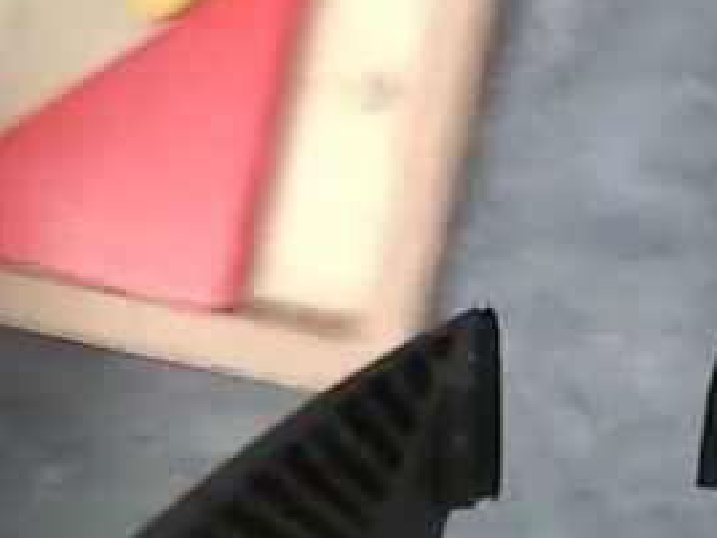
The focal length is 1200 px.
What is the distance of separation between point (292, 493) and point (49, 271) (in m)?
0.142

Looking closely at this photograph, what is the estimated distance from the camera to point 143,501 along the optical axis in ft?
0.816

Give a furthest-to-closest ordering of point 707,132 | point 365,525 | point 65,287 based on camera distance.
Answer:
point 65,287 > point 707,132 > point 365,525

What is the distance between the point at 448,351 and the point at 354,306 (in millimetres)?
108

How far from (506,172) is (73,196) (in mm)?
78

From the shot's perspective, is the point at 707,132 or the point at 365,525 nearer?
the point at 365,525

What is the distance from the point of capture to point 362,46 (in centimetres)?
21.6

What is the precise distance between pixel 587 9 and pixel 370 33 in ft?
0.128

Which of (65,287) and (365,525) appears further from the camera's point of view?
(65,287)

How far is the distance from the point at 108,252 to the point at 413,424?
0.128 meters

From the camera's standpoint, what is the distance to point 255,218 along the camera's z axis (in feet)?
0.742

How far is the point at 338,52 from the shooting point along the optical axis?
217 millimetres

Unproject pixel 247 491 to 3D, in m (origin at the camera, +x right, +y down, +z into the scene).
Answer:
(-0.009, 0.018, 0.102)

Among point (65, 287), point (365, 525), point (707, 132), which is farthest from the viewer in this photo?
point (65, 287)

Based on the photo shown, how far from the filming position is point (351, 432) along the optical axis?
11.0 cm

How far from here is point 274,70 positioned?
216 mm

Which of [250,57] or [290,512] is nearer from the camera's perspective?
[290,512]

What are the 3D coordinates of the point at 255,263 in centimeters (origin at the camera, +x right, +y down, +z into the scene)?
(-1.9, -0.1, 23.0)

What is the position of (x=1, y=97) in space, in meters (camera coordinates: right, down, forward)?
(-0.063, -0.031, 0.232)

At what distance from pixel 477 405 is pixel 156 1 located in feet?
0.409

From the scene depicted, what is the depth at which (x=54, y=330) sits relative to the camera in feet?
0.770

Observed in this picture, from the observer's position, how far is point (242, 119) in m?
0.219

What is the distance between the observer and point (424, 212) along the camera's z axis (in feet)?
0.713
